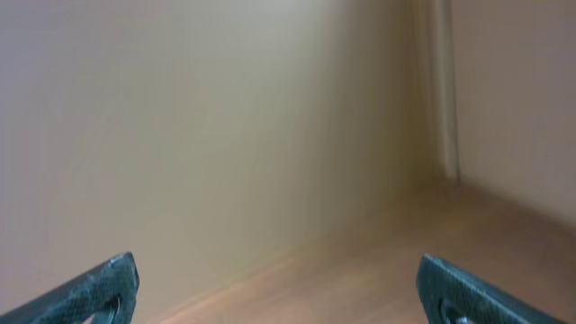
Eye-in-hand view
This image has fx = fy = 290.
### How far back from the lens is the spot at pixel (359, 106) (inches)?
24.1 in

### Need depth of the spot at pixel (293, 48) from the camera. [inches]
20.8 in

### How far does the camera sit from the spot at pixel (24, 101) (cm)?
42.5 cm

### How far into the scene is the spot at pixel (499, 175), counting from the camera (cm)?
59.4 cm

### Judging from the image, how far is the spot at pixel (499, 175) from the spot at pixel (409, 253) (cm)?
25.8 cm

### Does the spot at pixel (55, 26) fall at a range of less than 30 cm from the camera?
no

